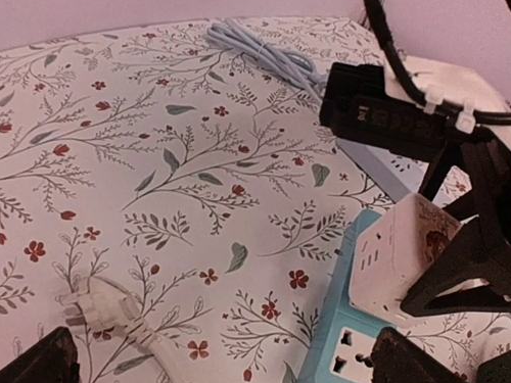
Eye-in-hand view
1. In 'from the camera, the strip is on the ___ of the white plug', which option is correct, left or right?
Right.
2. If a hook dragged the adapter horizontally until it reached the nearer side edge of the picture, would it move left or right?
Right.
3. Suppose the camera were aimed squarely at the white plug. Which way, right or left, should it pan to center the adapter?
Right.
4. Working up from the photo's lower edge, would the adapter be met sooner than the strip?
No.
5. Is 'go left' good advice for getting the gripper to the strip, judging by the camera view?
No.
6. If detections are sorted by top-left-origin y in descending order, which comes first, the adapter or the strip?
The strip.
